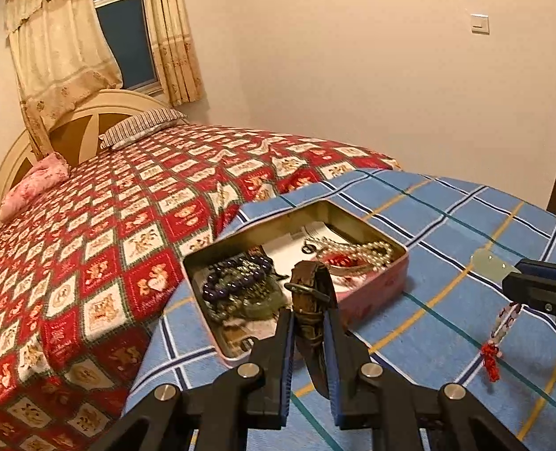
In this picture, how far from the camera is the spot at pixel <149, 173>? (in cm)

83.4 cm

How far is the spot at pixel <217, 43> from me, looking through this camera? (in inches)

79.1 in

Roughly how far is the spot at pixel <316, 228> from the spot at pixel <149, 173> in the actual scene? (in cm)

69.9 cm

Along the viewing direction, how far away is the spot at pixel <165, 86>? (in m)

1.859 m

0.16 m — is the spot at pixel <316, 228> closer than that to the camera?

No

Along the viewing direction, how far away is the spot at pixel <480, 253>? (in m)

0.145 m

